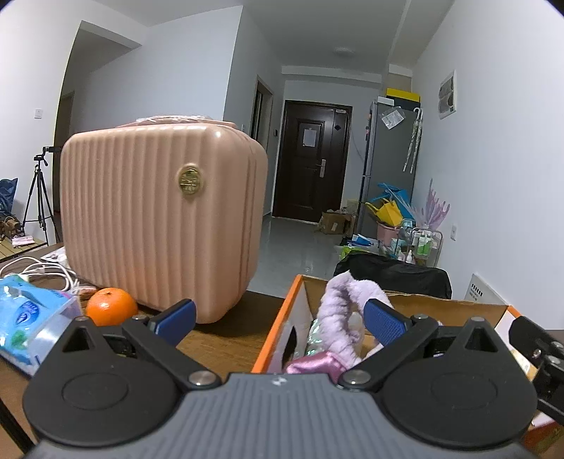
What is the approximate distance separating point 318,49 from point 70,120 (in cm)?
387.2

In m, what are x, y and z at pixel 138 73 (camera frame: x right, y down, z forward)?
(-1.709, -1.953, 2.382)

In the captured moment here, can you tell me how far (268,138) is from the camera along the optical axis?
383.3 cm

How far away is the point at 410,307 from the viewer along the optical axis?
0.304 meters

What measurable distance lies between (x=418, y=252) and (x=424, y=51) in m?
2.300

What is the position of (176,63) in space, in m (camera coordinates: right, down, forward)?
(-1.134, -1.888, 2.266)

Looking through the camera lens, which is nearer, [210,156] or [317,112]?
[210,156]

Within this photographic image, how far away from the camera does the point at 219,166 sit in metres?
0.239

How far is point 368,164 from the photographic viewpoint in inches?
101.31

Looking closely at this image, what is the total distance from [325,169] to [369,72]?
1.865 meters

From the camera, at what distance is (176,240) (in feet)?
0.865

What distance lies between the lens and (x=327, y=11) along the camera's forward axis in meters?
1.981

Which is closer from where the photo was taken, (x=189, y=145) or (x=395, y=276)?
(x=189, y=145)

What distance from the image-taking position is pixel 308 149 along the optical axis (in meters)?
4.367

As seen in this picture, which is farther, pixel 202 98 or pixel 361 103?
pixel 361 103

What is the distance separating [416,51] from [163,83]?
9.487ft

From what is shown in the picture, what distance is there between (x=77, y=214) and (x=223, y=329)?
10.29 inches

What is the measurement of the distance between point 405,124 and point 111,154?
2.814 meters

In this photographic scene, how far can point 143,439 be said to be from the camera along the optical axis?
34 mm

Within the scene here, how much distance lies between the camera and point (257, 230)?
1.185 ft

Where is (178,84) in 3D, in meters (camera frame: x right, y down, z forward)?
(-1.085, -1.608, 2.321)

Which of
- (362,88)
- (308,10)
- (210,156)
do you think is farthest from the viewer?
(362,88)

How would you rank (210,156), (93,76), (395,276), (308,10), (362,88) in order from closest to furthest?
(210,156) < (395,276) < (308,10) < (93,76) < (362,88)
